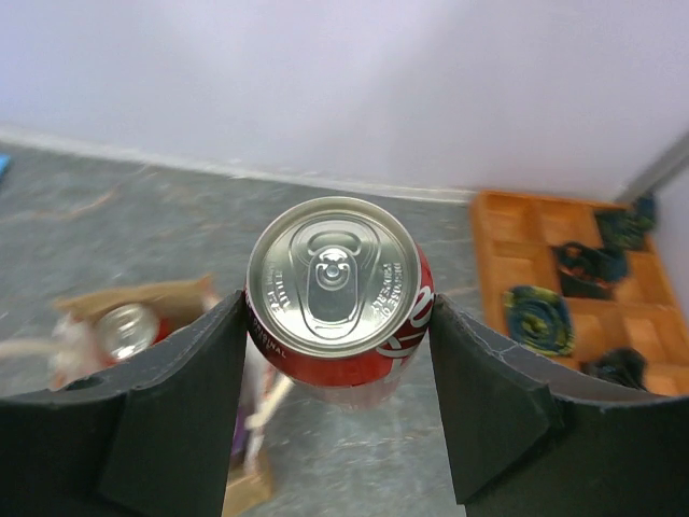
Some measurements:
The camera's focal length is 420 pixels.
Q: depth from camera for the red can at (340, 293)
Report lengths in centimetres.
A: Roughly 12.6 centimetres
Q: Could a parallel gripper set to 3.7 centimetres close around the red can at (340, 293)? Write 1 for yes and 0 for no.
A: 0
